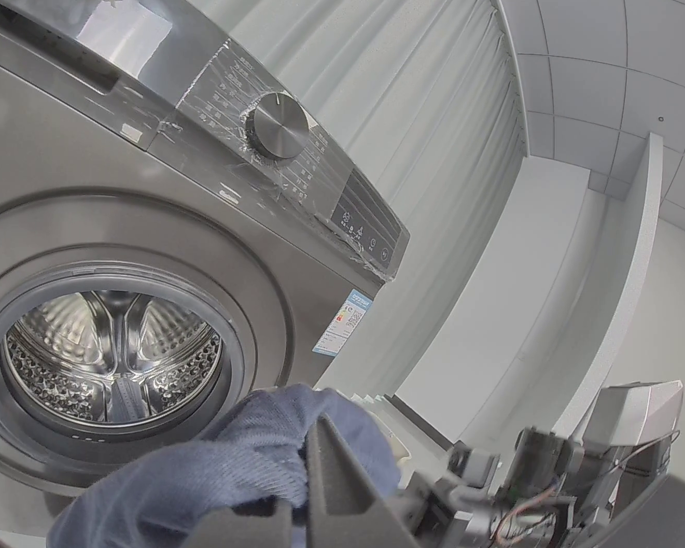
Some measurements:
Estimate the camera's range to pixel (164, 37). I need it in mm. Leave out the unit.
127
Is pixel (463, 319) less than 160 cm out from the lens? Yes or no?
no
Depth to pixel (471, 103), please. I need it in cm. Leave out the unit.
147.5
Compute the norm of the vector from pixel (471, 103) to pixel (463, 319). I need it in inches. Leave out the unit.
68.3
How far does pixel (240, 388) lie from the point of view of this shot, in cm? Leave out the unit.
33.1
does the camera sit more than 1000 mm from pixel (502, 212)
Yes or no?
yes
